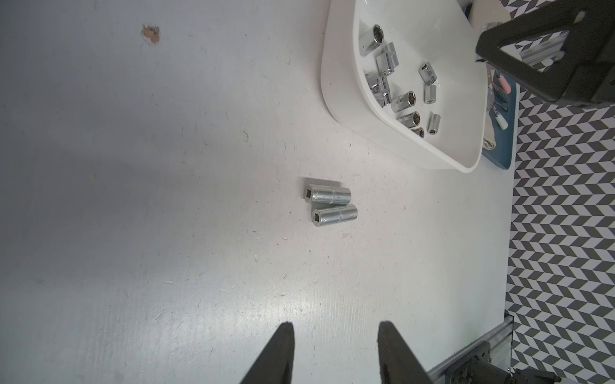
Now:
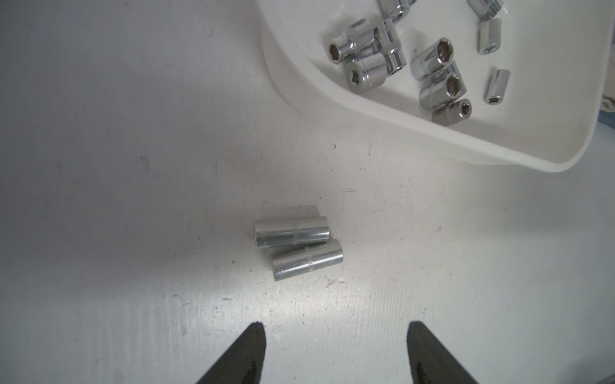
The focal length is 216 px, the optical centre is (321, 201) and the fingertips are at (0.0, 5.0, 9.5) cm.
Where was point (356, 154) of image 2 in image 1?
[361, 152]
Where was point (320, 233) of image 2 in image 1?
[345, 197]
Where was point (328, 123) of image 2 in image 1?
[350, 129]
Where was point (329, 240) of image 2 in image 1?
[348, 204]
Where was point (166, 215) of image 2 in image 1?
[254, 174]
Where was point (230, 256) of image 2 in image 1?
[288, 208]
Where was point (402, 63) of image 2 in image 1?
[389, 102]
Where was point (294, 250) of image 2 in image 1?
[329, 207]
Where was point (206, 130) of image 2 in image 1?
[281, 121]
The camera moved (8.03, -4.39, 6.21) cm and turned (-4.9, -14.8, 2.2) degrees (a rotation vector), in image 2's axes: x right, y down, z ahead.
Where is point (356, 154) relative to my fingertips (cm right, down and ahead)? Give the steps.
Match in image 1: (361, 152)
Lens distortion: small
With the camera's turn undone = (361, 152) rotated by (4.9, 14.8, -2.2) degrees = (422, 124)
Shift in x = 422 - 356 = 66 px
Pixels from centre = 422 - 321 = 101 px
Depth = (focal length * move right - pixels from centre * move ahead) / shift = (216 * 8.03 - 101 * 6.21) / 66 = (1734.48 - 627.21) / 66 = 1107.27 / 66 = 16.8 cm
Right of the camera: about 2.8 cm
Down from the camera: about -3.4 cm
Offset = (right, down, depth) - fingertips = (2.8, -3.4, 16.8) - (0.0, 5.0, 9.5) = (2.8, -8.4, 7.3) cm
If I closed now, would that point be between the fingertips? no
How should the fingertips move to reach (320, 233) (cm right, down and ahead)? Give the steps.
Match in image 1: (345, 197)
Lens distortion: small
With the camera's turn undone = (345, 197) rotated by (4.9, 14.8, -2.2) degrees = (404, 175)
Shift in x = 404 - 320 = 84 px
Pixels from centre = 404 - 321 = 83 px
Depth = (focal length * move right - pixels from centre * move ahead) / shift = (216 * 8.03 - 83 * 6.21) / 84 = (1734.48 - 515.43) / 84 = 1219.05 / 84 = 14.5 cm
Right of the camera: about 0.0 cm
Down from the camera: about 2.0 cm
Offset = (right, down, depth) - fingertips = (0.0, 2.0, 14.5) - (0.0, 5.0, 9.5) = (0.0, -3.0, 5.0) cm
If I closed now, would that point be between the fingertips? no
